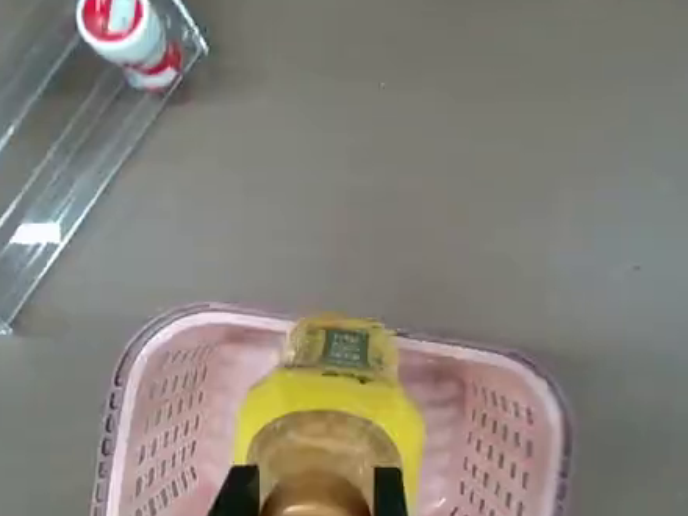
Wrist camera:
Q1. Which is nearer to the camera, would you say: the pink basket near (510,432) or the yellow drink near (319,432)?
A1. The yellow drink.

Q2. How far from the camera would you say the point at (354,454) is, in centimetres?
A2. 16.2 cm.

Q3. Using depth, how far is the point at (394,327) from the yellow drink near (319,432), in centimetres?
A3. 39.5 cm.

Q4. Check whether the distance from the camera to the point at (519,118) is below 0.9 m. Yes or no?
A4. Yes.

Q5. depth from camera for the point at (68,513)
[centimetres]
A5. 54.1 cm.

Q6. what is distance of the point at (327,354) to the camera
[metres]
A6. 0.220 m.

